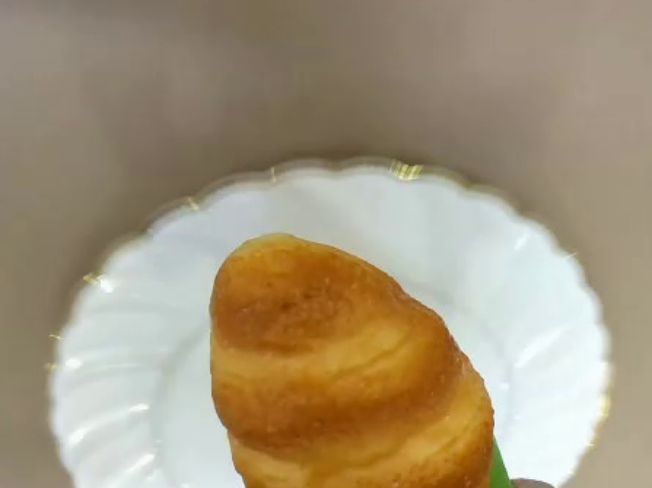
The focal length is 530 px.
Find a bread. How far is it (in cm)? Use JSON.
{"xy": [355, 410], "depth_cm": 8.7}
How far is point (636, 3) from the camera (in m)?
0.131
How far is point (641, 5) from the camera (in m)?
0.132
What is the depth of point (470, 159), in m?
0.157
